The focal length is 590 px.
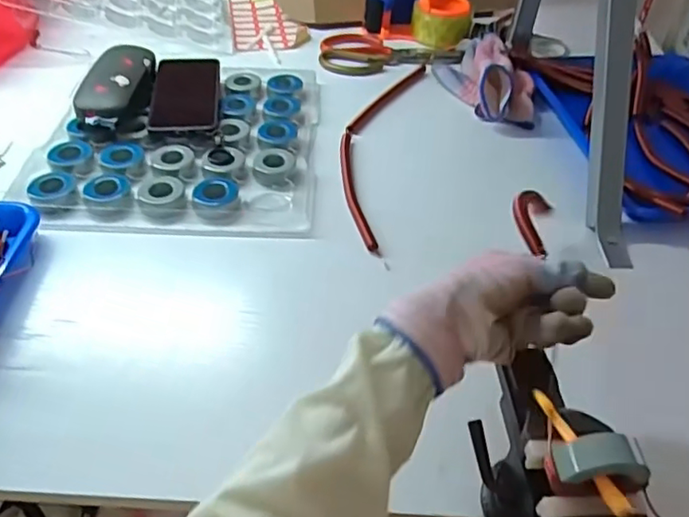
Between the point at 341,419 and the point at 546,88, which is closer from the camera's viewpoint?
the point at 341,419

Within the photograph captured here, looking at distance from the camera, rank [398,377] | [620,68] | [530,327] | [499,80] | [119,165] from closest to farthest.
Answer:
[398,377], [530,327], [620,68], [119,165], [499,80]

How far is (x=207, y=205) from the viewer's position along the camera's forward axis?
0.584 m

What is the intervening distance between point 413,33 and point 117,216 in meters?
0.530

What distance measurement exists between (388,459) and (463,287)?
0.363ft

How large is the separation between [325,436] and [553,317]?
15.3 cm

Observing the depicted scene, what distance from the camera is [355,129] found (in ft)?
2.281

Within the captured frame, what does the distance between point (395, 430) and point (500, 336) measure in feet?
0.308

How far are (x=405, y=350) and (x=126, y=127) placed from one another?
0.464m

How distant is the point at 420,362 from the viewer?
1.095 feet

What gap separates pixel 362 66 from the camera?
0.810m

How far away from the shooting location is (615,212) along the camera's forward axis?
0.571 metres

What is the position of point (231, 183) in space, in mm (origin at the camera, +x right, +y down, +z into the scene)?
(-114, -75, 591)

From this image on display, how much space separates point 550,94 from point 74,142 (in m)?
0.566

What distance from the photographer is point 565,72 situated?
0.758 metres

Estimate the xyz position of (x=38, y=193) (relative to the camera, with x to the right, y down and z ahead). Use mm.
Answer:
(-299, -63, 570)

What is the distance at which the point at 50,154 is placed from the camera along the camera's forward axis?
2.026 ft

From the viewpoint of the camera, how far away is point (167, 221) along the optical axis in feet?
1.885

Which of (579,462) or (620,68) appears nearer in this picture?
(579,462)

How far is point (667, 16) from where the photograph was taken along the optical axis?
234.9cm

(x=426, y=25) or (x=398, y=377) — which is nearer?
(x=398, y=377)

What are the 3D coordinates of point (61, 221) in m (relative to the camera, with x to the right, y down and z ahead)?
(-0.271, -0.036, 0.560)

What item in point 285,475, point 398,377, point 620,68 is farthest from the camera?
point 620,68
